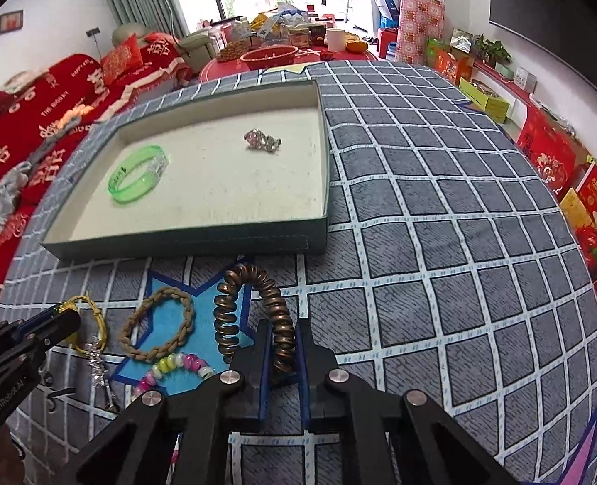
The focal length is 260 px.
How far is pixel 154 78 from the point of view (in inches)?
50.64

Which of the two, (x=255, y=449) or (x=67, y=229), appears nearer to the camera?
(x=255, y=449)

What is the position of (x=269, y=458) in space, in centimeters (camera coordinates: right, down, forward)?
(-1.3, 11.0, 9.6)

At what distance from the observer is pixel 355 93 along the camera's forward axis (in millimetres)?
291

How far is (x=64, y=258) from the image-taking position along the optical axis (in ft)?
0.612

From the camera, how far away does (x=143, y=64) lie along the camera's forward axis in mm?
1337

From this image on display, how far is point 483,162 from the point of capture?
0.201 m

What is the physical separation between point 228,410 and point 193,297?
0.107m

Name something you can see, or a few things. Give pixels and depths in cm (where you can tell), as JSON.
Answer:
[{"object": "green bangle", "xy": [137, 173]}, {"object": "small sparkly ornament", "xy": [262, 140], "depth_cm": 22.3}, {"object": "brown coiled spiral band", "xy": [246, 309]}, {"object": "green-sided tray", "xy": [188, 246], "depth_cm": 15.6}, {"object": "pastel bead bracelet", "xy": [176, 366]}, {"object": "braided tan bracelet", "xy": [158, 326]}]

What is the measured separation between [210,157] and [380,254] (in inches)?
7.12

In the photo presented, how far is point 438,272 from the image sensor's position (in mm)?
146

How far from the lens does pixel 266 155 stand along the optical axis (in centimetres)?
22.2

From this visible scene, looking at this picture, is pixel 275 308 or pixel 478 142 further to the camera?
pixel 478 142

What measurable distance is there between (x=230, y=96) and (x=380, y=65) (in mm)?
284

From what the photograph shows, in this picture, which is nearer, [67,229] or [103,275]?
[103,275]

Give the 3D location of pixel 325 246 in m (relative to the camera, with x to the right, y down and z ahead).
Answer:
(0.016, 0.002, 0.154)

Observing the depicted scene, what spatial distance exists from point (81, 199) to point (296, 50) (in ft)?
2.317

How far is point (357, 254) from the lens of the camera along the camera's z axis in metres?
0.159
